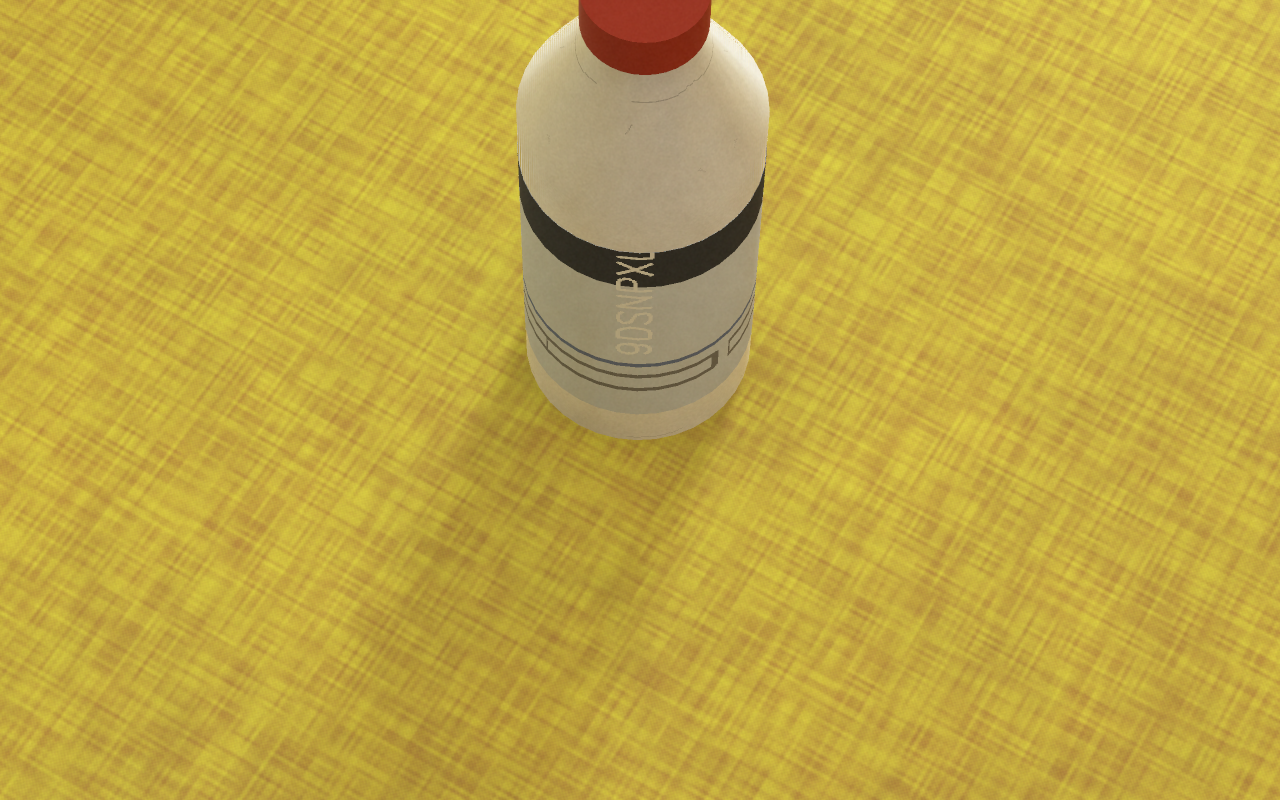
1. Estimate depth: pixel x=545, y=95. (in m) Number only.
0.764
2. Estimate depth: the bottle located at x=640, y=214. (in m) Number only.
0.764
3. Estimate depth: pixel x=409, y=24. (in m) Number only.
0.926
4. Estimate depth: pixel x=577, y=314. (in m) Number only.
0.814
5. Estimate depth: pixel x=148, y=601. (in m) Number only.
0.843
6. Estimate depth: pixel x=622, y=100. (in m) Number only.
0.747
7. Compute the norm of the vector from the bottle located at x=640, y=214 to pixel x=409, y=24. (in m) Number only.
0.186
